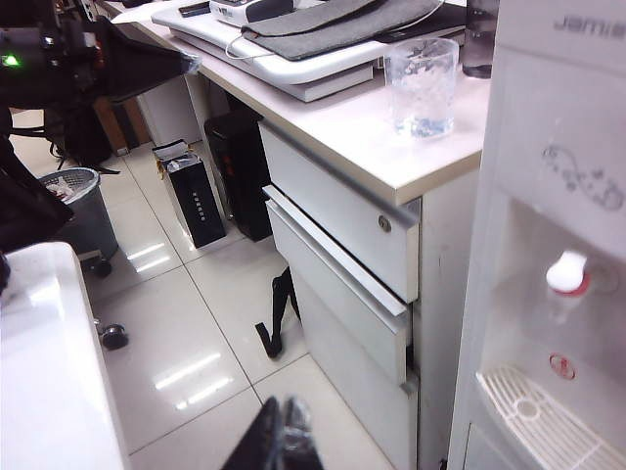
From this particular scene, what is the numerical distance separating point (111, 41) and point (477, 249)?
34.7 centimetres

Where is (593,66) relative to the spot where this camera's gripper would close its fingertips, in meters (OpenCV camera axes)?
(0.159, -0.129, 0.148)

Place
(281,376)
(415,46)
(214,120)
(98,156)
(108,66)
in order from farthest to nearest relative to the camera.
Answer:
(98,156) > (214,120) > (281,376) > (415,46) > (108,66)

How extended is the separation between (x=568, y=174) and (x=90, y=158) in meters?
2.466

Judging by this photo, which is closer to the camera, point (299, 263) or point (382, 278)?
point (382, 278)

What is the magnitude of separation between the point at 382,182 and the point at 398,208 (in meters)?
0.049

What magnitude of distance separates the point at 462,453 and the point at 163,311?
1082 mm

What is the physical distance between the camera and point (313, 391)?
44.36 inches

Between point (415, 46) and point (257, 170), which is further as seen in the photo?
point (257, 170)

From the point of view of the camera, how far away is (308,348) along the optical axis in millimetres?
1199

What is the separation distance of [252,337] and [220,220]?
54.7 centimetres

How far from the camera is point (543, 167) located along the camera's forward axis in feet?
0.978

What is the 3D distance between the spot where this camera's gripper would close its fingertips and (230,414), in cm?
111.0

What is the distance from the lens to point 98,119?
90.53 inches

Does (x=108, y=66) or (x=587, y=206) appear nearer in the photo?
(x=587, y=206)

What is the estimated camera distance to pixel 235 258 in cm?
160.4

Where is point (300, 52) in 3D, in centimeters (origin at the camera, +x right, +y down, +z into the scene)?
(-2.7, -26.9, 66.3)

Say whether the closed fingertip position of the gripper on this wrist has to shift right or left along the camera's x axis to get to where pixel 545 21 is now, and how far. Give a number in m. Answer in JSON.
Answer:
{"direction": "right", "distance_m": 0.140}

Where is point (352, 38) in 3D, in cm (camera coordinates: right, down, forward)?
(5.2, -29.8, 68.3)

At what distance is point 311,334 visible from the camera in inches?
43.63

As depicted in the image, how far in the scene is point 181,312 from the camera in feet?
4.643

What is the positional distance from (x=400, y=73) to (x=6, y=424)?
47.9cm

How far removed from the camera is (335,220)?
68.0 centimetres

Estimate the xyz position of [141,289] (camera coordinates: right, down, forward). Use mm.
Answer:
(-608, 191, 1531)

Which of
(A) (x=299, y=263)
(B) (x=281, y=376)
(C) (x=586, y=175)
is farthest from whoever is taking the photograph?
(B) (x=281, y=376)

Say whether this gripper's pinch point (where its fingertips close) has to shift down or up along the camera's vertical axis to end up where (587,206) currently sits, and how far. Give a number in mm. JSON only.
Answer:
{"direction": "up", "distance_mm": 54}

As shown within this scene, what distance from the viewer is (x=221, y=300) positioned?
143.9 cm
